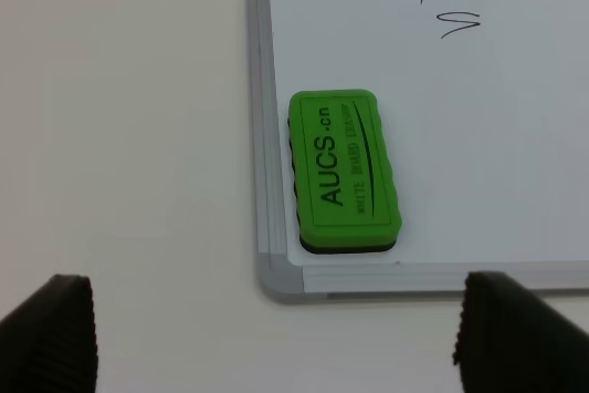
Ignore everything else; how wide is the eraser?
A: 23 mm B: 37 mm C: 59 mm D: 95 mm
C
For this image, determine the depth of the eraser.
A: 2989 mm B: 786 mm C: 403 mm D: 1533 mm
C
